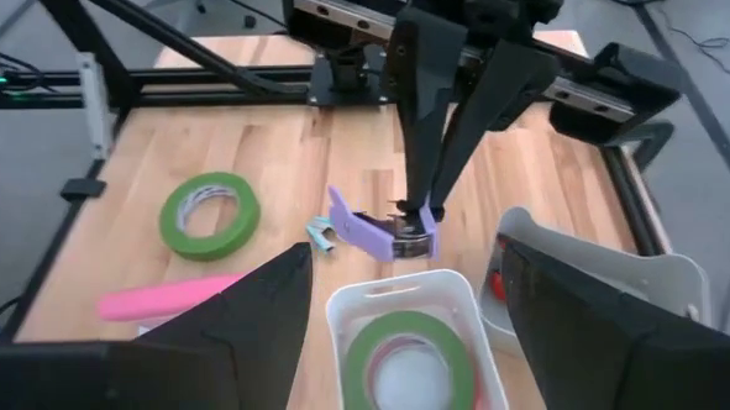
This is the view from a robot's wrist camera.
[request] Tell me whether the small teal stapler remover @ (320,234) is left or right of the end effector.
[reply] The small teal stapler remover @ (320,234)? left.
[request] Is the fingertip distance to the green tape roll @ (408,351) shorter than 200 millimetres? Reply YES or NO.
[reply] NO
[request] Along the approach direction, how far must the gripper still advance to reach the small teal stapler remover @ (320,234)? No need to be exact.
[reply] Around 346 millimetres to go.
